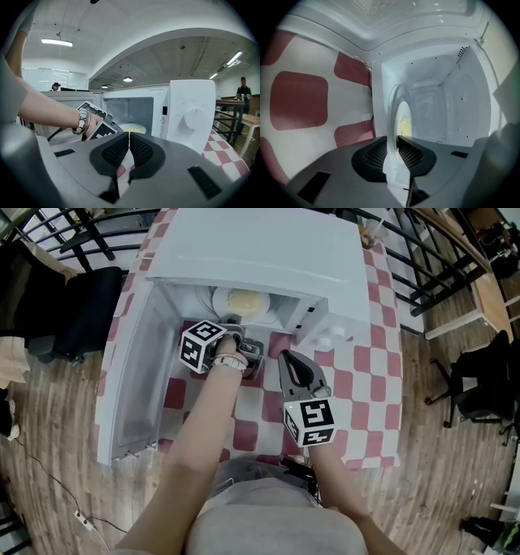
**Question:** how far away is the point at [440, 139] from the camera in this shot
Roughly is fine. Tell me briefly.
**Answer:** Depth: 24 centimetres.

**Question:** From where the camera stands, is the point at [383, 104] or the point at [410, 86] closer? Tell me briefly.
**Answer:** The nearer one is the point at [383, 104].

**Question:** Camera-to-point at [351, 128] range? Roughly is fine. Tell me briefly.
**Answer:** It's roughly 9 centimetres from the lens.

**Question:** what is distance of the point at [365, 84] to the camera
Roughly is fine. Tell me briefly.
**Answer:** About 13 centimetres.

**Question:** Length of the straight line joining the point at [365, 84] and the point at [383, 104]? Roughly is fine. Tell me briefly.
**Answer:** About 7 centimetres.

**Question:** Give me the range from the camera to the point at [381, 51]. Roughly is fine. Tell me briefly.
**Answer:** It's 9 centimetres away.

**Question:** Not the pixel distance, the real one: how far is the point at [440, 139] from the point at [410, 86]? Roughly is fine. Tell me briefly.
**Answer:** Straight line: 32 centimetres.

